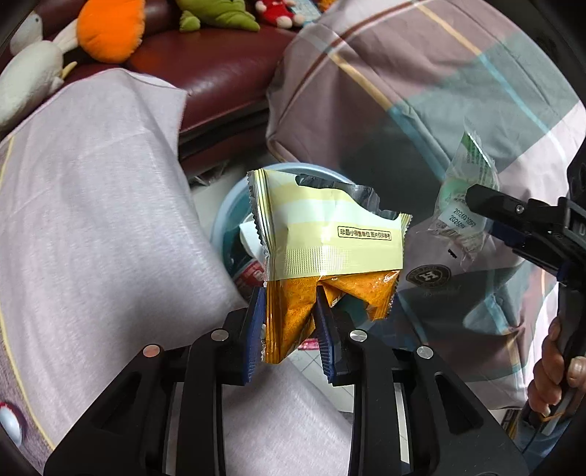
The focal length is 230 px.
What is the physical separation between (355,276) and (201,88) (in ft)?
1.536

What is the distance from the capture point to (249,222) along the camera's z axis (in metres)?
0.310

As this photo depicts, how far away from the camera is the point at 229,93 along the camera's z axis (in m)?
0.409

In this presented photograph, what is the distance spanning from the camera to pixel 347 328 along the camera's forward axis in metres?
0.084

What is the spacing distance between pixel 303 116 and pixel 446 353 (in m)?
0.527

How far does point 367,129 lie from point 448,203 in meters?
0.218

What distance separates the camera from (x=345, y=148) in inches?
13.44

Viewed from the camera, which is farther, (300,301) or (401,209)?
(401,209)

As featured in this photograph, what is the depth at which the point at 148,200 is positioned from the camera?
6.30 inches

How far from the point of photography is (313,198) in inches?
4.22

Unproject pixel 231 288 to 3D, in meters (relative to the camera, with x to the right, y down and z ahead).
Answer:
(-0.041, 0.037, 0.162)

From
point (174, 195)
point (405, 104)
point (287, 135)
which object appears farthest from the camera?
point (287, 135)

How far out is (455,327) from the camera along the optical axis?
288mm

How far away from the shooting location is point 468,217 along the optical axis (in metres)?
0.111

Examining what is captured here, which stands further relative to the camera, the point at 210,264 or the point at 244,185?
the point at 244,185

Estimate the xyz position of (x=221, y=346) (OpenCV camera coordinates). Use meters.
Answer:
(-0.023, 0.038, 0.070)

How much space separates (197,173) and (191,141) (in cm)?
14.8

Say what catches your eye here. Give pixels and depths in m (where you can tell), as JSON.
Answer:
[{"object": "counter", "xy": [92, 227]}, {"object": "torn yellow wrapper", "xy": [330, 238], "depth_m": 0.104}]
